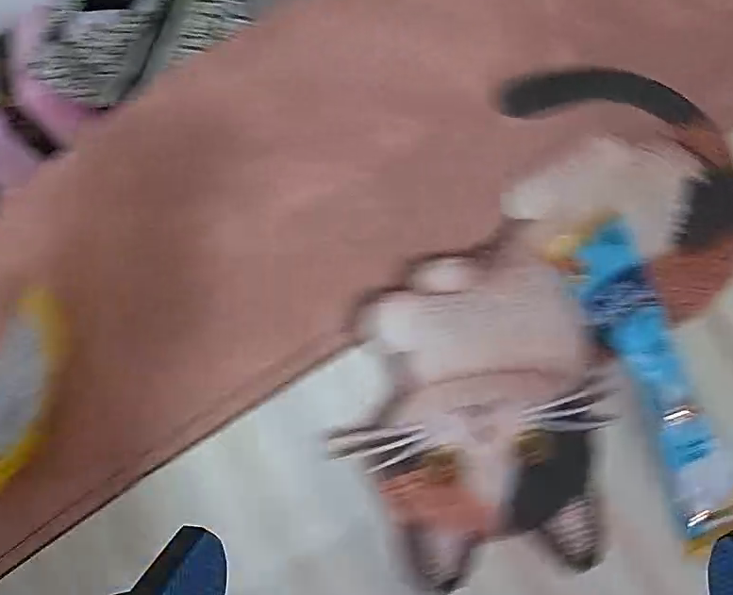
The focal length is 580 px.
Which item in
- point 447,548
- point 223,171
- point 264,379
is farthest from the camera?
point 223,171

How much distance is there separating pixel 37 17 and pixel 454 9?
88.7 cm

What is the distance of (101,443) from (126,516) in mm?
41

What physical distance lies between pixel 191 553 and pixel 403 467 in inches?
6.31

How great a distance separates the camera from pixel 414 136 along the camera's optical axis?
293 mm

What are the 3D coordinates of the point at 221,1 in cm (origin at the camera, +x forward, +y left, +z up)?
(81.4, 24.2, 46.6)

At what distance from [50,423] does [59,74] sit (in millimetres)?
726

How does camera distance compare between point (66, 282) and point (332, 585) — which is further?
point (66, 282)

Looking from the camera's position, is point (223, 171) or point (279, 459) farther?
point (223, 171)

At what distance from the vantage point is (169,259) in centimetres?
30.5

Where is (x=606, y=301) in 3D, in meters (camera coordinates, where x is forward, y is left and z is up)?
(0.247, -0.107, 0.000)

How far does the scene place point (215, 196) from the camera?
0.31m

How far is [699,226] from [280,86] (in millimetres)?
240

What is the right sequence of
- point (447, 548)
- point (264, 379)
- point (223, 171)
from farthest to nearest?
point (223, 171) > point (264, 379) > point (447, 548)

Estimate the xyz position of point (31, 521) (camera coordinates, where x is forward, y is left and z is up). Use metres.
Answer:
(0.283, 0.203, -0.122)

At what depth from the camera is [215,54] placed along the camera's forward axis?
0.34m

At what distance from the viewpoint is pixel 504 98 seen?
0.29 m

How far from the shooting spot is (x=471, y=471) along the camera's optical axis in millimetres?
240

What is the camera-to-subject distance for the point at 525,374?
9.69 inches

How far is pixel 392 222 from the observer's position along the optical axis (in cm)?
28.1

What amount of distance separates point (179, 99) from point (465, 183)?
19.0 centimetres

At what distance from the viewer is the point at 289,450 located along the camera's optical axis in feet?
0.85

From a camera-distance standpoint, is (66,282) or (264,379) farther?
(66,282)
